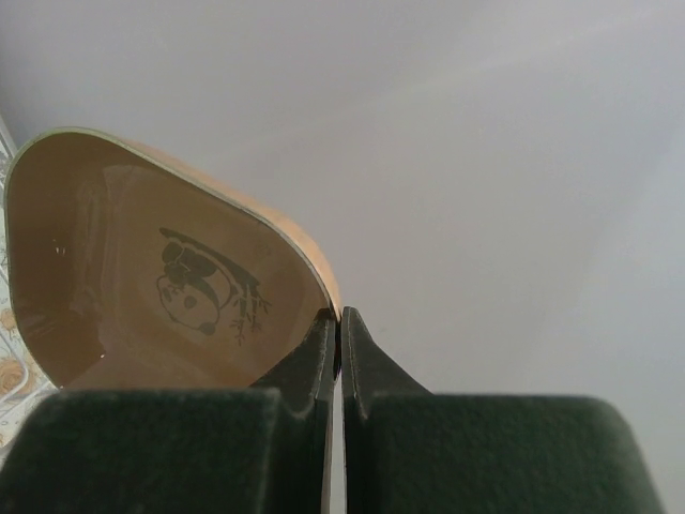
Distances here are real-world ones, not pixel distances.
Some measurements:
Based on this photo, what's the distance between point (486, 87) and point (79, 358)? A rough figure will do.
41 cm.
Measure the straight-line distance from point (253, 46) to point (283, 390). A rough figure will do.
43 cm.
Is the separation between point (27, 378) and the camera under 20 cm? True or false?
False.
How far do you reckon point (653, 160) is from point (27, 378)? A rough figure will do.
63 cm.
